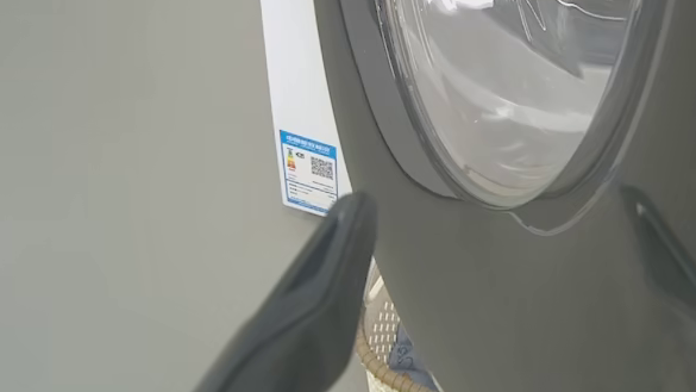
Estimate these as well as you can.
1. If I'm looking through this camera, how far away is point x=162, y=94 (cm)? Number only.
88.8
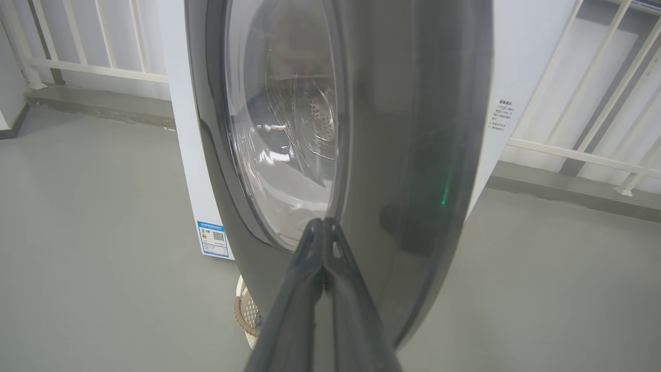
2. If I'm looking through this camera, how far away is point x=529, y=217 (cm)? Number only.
101.6
